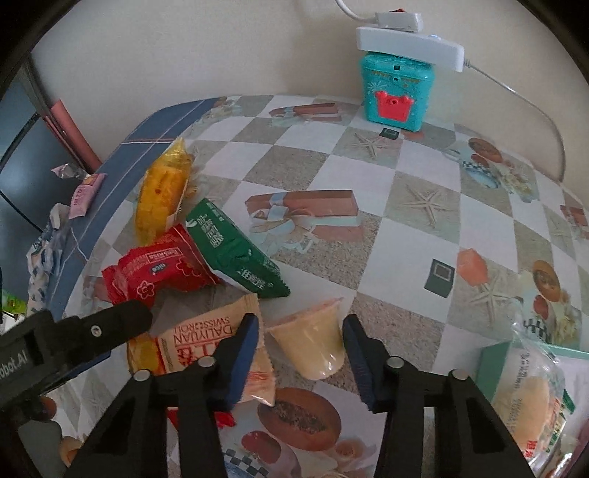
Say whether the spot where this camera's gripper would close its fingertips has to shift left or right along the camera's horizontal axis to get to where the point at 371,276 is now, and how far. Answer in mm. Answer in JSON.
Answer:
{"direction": "right", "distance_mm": 48}

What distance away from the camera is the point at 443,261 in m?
0.14

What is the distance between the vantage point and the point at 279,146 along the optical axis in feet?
0.73

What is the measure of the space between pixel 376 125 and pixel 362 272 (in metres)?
0.19

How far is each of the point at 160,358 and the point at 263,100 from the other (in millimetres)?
358

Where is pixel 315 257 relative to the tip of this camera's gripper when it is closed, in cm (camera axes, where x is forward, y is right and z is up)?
(2.9, 1.1, 3.7)

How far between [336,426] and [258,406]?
50 mm

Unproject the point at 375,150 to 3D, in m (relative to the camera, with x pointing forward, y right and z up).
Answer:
(0.201, 0.078, 0.110)

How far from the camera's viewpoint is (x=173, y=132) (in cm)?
30.7

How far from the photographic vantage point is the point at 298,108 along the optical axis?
262 millimetres

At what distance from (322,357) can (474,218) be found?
17.1 cm

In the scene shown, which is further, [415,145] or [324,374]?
[415,145]

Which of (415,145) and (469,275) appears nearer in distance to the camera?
(469,275)

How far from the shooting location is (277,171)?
205 millimetres

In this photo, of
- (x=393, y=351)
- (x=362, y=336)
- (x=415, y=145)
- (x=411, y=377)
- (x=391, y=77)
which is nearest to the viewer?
(x=411, y=377)

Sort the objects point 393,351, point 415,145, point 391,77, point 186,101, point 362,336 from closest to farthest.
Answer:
point 362,336
point 393,351
point 391,77
point 415,145
point 186,101

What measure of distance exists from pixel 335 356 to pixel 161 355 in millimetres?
98

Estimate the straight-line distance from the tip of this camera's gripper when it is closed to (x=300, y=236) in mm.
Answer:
67

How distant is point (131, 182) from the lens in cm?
26.1

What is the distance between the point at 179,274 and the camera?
0.13m

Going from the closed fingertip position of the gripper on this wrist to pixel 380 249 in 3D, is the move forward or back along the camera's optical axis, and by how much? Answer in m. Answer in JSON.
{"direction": "forward", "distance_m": 0.024}

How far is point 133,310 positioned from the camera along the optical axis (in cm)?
9.1

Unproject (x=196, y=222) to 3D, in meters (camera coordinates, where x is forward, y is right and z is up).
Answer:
(0.140, -0.068, 0.025)

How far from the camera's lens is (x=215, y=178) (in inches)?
8.52

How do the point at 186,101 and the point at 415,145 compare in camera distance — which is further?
the point at 186,101

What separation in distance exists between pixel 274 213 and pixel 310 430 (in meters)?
0.16

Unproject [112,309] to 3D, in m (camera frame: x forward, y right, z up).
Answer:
(0.080, -0.090, -0.024)
